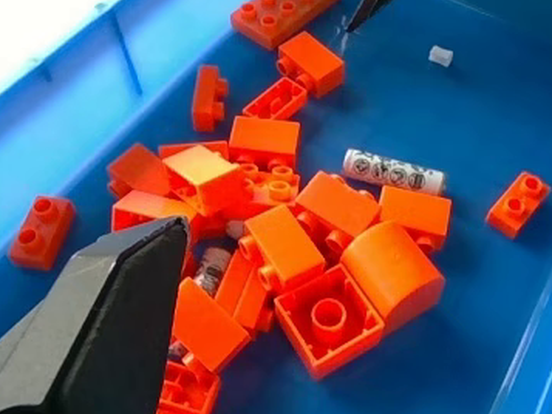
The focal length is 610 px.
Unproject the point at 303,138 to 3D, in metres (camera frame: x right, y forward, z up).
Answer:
(0.013, 0.279, 0.031)

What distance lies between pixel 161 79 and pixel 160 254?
0.704ft

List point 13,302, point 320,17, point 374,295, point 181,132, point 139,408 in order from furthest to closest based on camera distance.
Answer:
point 320,17 → point 181,132 → point 13,302 → point 374,295 → point 139,408

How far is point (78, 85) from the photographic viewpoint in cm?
25.1

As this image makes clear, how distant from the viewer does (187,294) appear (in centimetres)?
21.0

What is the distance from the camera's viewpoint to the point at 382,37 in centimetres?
31.2

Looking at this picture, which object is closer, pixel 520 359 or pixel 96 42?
pixel 520 359

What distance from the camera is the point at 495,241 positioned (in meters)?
0.245

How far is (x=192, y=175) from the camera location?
230mm

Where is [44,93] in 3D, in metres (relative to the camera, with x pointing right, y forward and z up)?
(-0.087, 0.239, 0.043)

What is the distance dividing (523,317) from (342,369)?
0.074m

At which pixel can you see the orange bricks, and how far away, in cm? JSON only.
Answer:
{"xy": [313, 252], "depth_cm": 21.8}

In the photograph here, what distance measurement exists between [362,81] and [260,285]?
0.126 m

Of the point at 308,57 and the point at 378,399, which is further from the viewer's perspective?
the point at 308,57

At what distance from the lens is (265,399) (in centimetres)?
21.5

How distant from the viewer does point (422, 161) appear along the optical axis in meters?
0.269

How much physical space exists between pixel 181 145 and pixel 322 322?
9.8cm

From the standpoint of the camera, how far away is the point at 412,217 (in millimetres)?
239
